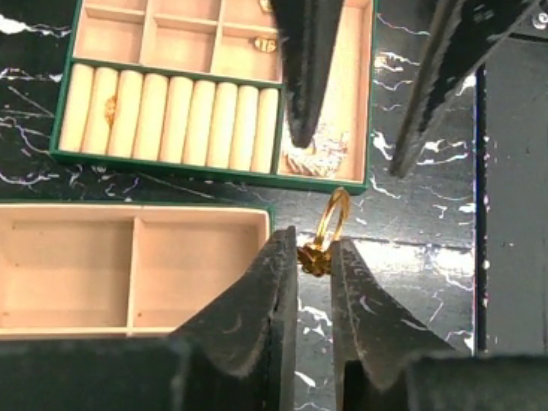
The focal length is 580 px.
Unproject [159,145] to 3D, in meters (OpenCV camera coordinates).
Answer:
(-0.078, -0.041, 0.403)

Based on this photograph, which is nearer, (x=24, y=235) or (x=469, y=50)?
(x=469, y=50)

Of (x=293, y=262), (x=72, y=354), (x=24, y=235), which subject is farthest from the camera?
(x=24, y=235)

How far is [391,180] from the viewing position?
43.7 cm

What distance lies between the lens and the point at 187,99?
1.342 ft

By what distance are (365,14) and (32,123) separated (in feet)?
0.845

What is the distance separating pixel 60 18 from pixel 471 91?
319 millimetres

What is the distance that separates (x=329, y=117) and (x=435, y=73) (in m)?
0.320

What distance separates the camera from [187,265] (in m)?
0.405

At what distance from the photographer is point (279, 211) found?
0.424 m

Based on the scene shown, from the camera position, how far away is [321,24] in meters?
0.121

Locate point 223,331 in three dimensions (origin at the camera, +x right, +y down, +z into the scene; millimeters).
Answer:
(-7, 18, 87)

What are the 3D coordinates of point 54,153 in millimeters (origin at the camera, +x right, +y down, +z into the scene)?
(-142, -35, 390)

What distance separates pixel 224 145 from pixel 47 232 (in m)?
0.129

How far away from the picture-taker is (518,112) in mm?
457

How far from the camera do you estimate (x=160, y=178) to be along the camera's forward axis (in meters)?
0.419

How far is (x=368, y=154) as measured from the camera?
41.7cm

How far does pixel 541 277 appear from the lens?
435 mm

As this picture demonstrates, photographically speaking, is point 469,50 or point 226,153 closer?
point 469,50

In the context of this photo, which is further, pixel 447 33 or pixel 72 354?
pixel 447 33

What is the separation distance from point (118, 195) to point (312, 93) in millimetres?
303

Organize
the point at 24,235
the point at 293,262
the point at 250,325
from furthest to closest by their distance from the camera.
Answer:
the point at 24,235, the point at 293,262, the point at 250,325

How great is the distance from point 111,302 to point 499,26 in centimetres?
34.1
